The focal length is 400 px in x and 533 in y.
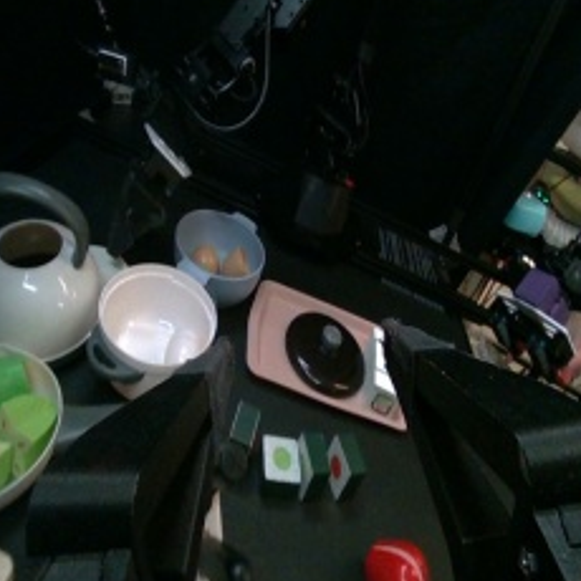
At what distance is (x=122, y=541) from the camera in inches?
2.75

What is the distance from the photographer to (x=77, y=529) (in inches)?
2.75

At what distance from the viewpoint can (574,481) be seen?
7.0cm

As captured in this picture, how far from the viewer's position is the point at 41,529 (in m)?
0.070

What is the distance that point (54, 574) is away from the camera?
6.9cm

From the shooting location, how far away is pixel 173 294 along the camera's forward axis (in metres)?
0.438

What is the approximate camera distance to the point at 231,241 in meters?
0.575

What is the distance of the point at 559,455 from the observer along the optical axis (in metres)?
0.070

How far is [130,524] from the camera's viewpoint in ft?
0.227
